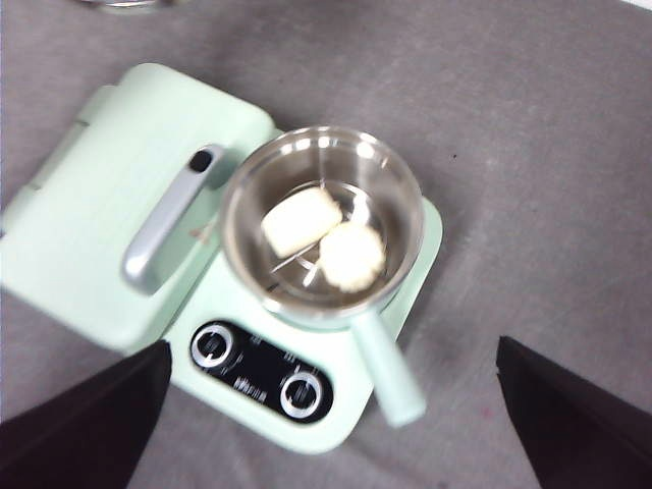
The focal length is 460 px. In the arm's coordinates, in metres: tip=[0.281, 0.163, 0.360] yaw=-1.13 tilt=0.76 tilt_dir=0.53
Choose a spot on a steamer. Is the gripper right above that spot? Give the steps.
Steamer: pixel (306, 153)
Going straight down, the gripper lands at: (360, 404)
Gap right in the image ≈ -0.039 m
Gap up in the image ≈ 0.189 m
Image right, in the arm's axes = (cos(yaw), sin(yaw)) = (cos(-1.13), sin(-1.13)) = (0.427, -0.904)
Image up, in the arm's axes = (-sin(yaw), cos(yaw)) = (0.904, 0.427)
Move = gap right × image right + gap up × image up = -0.039 × (0.427, -0.904) + 0.189 × (0.904, 0.427) = (0.154, 0.116) m
Goal = tip + move = (0.281, 0.163) + (0.154, 0.116) = (0.435, 0.279) m
Length of the move = √(0.154² + 0.116²) = 0.193 m
Lined up (within 0.02 m)? 0.193 ≥ 0.02, so no
